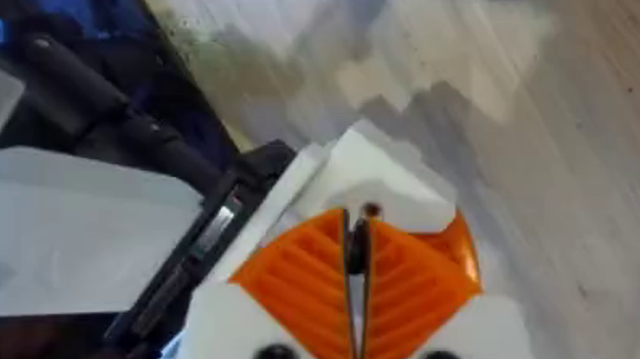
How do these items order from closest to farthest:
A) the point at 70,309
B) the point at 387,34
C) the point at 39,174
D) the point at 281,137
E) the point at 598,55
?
the point at 39,174 → the point at 70,309 → the point at 598,55 → the point at 387,34 → the point at 281,137

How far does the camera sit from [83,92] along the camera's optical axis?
248 millimetres

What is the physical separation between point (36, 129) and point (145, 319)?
8.6cm

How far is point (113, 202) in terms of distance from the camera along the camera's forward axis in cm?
19.5

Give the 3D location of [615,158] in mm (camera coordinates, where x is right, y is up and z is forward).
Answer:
(177, 13, 346)

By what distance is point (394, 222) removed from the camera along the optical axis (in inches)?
8.75

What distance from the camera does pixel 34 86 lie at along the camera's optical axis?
0.24 metres

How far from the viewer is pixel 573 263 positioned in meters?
0.37

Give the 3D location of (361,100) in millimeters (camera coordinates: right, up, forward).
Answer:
(28, 52, 392)

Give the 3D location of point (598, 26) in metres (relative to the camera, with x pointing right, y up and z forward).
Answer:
(0.157, 0.087, 0.330)

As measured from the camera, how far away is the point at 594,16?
32.9 centimetres

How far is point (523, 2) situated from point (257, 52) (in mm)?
174

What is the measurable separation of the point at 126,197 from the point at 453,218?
0.12 meters

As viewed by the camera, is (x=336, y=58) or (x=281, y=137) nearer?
(x=336, y=58)

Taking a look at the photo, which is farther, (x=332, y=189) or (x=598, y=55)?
(x=598, y=55)

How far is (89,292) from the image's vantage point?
0.21 metres

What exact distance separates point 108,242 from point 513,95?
254 millimetres

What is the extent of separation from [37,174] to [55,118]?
2.64 inches

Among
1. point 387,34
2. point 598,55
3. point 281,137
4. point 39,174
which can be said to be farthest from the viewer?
point 281,137

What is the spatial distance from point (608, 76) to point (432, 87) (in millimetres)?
102

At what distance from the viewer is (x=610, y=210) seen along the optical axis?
13.98 inches

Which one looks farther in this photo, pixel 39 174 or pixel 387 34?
pixel 387 34

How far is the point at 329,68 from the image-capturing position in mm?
393
